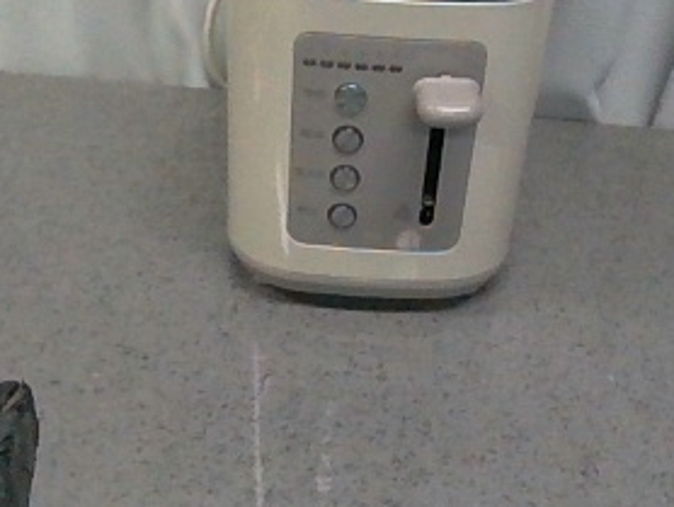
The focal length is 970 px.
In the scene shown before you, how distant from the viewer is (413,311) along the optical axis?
51.5 centimetres

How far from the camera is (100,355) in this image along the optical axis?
0.471 meters

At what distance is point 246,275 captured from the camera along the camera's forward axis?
534 mm

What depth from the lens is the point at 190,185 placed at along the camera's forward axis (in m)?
0.611

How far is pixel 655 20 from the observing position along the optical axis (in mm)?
673

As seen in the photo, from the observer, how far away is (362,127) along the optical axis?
44.0 centimetres

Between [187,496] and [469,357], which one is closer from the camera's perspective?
[187,496]

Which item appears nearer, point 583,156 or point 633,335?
point 633,335

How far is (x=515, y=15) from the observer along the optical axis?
0.420 m

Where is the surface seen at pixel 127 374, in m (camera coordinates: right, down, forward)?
(-0.099, 0.057, 0.460)

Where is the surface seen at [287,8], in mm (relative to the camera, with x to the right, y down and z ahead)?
(-21, -106, 417)

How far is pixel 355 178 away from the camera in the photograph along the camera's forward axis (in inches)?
17.91

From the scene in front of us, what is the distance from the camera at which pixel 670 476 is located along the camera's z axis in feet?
1.399

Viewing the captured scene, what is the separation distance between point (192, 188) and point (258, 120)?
0.168 metres

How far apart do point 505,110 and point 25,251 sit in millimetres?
279

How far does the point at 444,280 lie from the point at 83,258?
0.660ft

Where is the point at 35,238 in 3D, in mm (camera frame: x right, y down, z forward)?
(-173, -8, 554)

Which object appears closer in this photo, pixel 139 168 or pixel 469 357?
pixel 469 357

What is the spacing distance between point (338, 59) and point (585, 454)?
0.207m

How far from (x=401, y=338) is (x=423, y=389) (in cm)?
3.9

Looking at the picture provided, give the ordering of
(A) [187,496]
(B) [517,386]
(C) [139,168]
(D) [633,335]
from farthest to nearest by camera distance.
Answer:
(C) [139,168] > (D) [633,335] > (B) [517,386] > (A) [187,496]

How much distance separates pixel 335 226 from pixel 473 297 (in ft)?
0.331

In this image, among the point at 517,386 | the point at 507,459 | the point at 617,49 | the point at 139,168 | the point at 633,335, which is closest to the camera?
the point at 507,459
